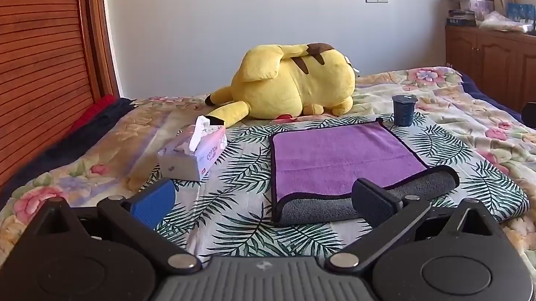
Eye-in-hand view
**Question:** For a viewer looking at a mirror reflection of this photo, which item sits on the right-hand side, the dark blue cup or the yellow plush toy?
**Answer:** The yellow plush toy.

**Question:** If this photo were flipped left to right, would the yellow plush toy appear to the left or right of the dark blue cup?
**Answer:** Right.

